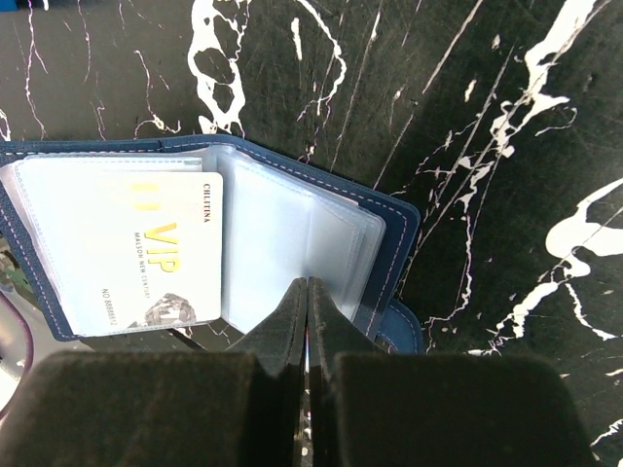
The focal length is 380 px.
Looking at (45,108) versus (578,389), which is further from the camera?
(45,108)

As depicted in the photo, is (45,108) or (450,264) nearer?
(450,264)

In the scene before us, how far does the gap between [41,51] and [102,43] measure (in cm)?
4.7

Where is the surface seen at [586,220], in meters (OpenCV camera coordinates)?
(0.073, -0.005, 0.100)

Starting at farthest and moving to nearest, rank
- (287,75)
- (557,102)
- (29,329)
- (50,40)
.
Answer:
(29,329), (50,40), (287,75), (557,102)

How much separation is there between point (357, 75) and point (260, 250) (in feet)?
0.264

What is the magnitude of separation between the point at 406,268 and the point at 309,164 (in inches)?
1.99

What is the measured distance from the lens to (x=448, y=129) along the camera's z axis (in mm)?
105

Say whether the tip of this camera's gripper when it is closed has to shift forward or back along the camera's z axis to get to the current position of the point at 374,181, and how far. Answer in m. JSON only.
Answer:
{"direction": "back", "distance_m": 0.024}

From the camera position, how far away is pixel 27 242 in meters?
0.139

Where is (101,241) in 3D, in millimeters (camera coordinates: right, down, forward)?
(-80, 2, 145)

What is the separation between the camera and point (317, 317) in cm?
10.2

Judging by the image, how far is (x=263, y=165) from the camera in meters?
0.140

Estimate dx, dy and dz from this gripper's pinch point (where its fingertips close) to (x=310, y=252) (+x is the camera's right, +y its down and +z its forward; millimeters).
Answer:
(1, -14, -3)

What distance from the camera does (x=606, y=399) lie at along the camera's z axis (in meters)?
0.124

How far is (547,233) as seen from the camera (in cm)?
10.7

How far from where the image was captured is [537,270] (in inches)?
4.46

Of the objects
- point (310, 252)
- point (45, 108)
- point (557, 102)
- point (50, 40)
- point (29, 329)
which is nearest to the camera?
point (557, 102)

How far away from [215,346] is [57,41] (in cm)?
18.0

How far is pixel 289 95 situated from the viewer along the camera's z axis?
4.89 inches

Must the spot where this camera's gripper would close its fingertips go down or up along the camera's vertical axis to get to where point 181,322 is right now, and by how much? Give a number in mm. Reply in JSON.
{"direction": "down", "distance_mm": 22}

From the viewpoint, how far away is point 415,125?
0.359ft

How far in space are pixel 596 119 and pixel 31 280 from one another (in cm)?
19.6

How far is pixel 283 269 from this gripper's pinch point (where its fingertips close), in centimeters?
1.5

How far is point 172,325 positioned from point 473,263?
5.57 inches

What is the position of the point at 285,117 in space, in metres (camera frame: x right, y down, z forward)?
(-0.009, -0.041, 0.129)

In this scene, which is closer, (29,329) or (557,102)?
(557,102)
